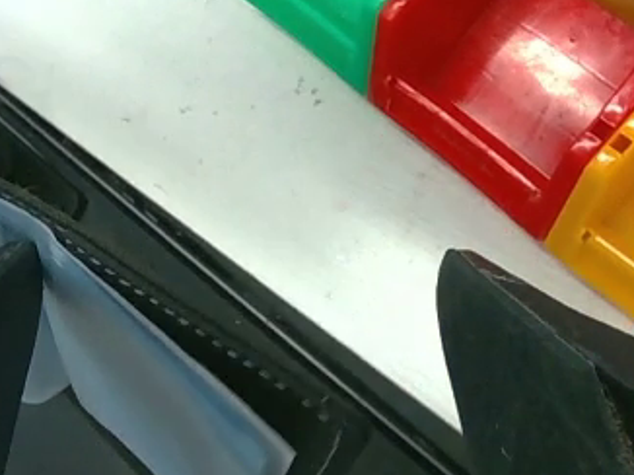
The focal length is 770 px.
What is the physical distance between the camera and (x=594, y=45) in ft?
1.304

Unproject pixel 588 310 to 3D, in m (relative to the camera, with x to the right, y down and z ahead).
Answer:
(0.134, 0.035, 0.398)

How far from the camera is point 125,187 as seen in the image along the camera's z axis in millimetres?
537

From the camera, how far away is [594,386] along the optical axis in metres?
0.087

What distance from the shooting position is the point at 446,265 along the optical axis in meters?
0.148

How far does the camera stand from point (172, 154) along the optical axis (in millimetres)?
517

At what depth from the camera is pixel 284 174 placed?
477 mm

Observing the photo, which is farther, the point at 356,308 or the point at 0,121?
the point at 0,121

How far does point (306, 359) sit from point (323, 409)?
1.089ft

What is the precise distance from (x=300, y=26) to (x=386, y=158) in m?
0.091

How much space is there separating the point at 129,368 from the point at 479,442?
0.217 feet

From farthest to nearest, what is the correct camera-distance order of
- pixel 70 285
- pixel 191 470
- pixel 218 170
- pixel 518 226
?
pixel 218 170 > pixel 518 226 > pixel 191 470 > pixel 70 285

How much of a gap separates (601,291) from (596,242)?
0.026 metres

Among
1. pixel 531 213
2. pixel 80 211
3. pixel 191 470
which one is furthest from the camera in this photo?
pixel 80 211

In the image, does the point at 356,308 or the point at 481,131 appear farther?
the point at 356,308

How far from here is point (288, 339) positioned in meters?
0.476

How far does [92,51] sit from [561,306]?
50.8 centimetres

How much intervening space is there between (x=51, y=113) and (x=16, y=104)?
0.041 metres

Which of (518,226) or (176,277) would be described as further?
(176,277)

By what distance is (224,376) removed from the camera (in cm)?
14.3

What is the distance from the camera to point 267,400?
143mm

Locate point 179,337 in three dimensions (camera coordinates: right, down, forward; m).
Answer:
(-0.025, 0.018, 0.138)

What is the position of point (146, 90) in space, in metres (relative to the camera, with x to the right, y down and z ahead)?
(-0.121, -0.104, 0.530)
